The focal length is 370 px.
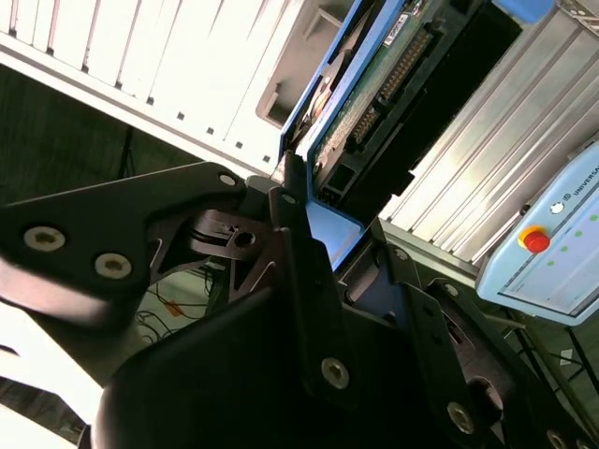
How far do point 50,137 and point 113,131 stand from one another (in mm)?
242

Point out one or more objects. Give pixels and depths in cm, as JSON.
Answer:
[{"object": "disk", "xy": [373, 85], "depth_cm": 12.3}, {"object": "pendant", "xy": [552, 243], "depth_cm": 51.6}]

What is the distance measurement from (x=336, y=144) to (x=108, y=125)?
1.38 m

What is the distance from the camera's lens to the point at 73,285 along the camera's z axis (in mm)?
62

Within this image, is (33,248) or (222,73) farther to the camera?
(222,73)

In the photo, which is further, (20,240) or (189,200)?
(189,200)

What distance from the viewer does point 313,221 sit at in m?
0.13

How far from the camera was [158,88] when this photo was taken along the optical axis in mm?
444

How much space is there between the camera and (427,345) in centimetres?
8.5

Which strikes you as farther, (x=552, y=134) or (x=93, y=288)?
(x=552, y=134)

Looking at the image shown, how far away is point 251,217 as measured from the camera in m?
0.11

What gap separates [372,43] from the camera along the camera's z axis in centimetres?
13.2

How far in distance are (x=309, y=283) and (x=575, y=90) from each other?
51.5 centimetres

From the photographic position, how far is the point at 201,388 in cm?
5.9

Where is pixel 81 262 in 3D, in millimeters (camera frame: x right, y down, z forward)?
(-39, 7, 66)

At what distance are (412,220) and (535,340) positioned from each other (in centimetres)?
145.3

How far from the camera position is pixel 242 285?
0.11 metres

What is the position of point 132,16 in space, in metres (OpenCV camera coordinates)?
(-0.182, -0.226, 0.403)
